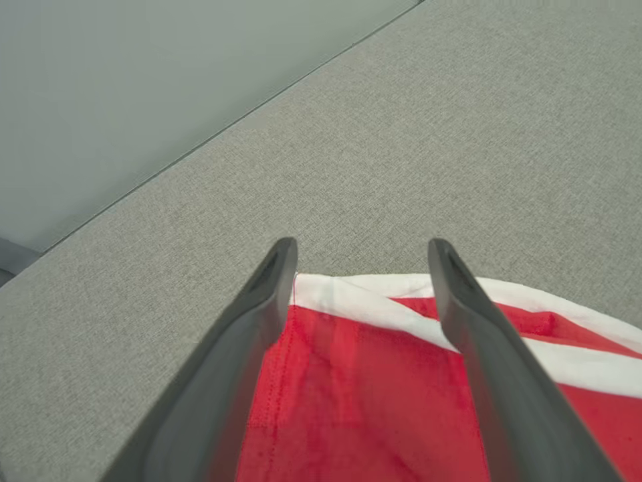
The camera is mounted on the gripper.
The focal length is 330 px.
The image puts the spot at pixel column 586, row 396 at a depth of 5.1 in.
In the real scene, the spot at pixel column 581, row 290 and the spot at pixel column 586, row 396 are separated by 2.6 in, point to point.
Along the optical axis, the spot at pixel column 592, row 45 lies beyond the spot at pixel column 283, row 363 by 2.7 in.
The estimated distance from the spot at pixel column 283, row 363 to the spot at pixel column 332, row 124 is 6.5 in.
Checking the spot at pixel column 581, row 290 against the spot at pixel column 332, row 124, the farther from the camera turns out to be the spot at pixel column 332, row 124.
